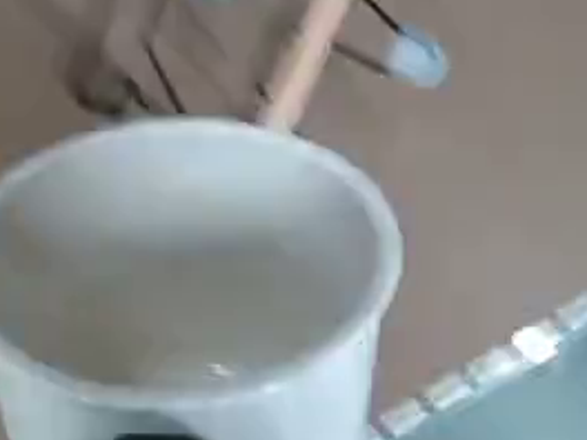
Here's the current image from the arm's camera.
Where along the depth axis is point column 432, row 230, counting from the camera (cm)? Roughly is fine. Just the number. 61
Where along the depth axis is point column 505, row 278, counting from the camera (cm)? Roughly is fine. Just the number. 65
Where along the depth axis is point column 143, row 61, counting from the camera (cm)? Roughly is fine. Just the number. 52
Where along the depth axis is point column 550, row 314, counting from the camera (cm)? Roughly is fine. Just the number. 67
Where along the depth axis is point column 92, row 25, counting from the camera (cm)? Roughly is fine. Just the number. 50
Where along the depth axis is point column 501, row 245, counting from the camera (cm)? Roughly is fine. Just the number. 63
